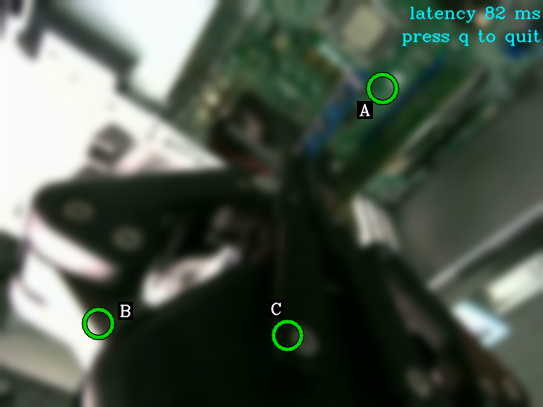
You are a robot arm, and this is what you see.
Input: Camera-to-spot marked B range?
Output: 6.8 cm
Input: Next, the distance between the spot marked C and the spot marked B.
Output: 3.8 cm
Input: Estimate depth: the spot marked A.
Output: 33.1 cm
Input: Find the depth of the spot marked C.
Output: 6.5 cm
